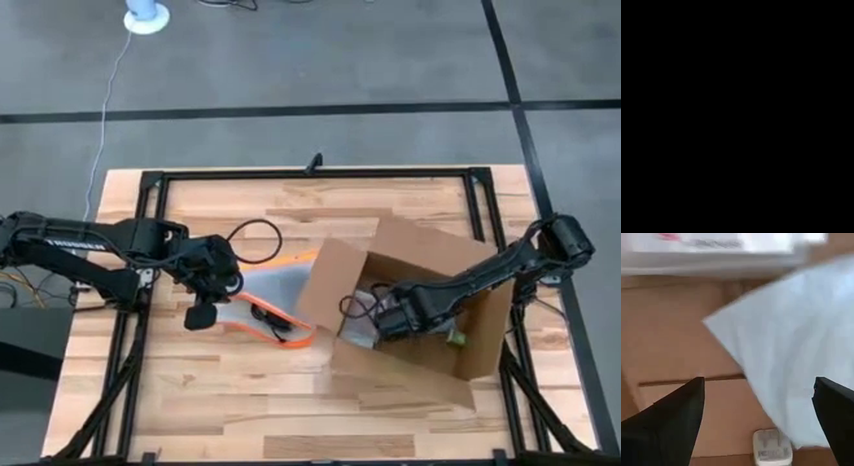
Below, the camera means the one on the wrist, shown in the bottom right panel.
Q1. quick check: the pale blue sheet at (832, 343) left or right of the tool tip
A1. The answer is right.

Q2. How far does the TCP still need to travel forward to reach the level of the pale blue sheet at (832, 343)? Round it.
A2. Estimated 6 centimetres.

